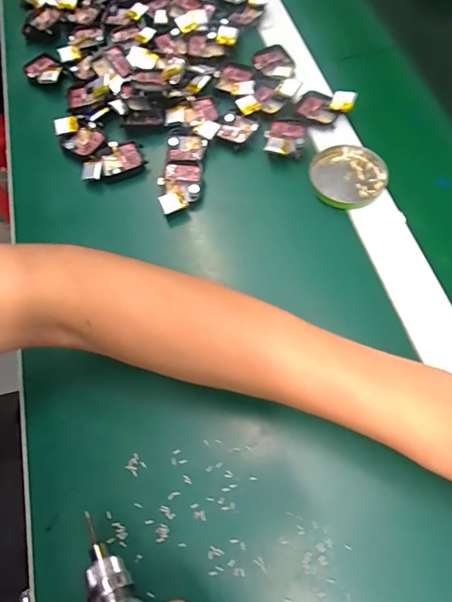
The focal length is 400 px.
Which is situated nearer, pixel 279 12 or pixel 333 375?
pixel 333 375

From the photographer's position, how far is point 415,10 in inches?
42.72

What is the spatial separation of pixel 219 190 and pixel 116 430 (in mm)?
225

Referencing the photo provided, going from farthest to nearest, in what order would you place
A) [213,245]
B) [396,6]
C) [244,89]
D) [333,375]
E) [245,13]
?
[396,6] > [245,13] > [244,89] > [213,245] > [333,375]

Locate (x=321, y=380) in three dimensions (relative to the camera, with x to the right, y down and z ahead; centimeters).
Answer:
(5.0, 4.1, 20.6)

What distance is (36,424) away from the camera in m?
0.299

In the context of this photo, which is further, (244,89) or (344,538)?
(244,89)

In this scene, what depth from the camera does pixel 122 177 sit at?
377 millimetres

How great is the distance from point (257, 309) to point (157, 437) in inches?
5.11

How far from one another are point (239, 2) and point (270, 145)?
22.5 cm

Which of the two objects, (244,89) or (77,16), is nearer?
(244,89)

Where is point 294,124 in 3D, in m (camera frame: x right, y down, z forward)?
(0.065, -0.169, 0.378)

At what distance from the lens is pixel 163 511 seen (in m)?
0.265

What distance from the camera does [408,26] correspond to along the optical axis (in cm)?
111.5

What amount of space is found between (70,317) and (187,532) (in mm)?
161

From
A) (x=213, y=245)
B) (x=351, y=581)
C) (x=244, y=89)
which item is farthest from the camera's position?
(x=244, y=89)

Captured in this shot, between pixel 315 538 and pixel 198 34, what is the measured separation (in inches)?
18.71

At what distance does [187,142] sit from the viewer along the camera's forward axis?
14.91 inches

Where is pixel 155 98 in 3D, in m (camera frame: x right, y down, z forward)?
(-0.068, -0.198, 0.386)

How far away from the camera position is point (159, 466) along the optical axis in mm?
277

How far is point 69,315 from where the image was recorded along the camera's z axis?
0.212 metres

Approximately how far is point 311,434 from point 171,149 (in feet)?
0.921

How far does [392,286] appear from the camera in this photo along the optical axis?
31.9 centimetres
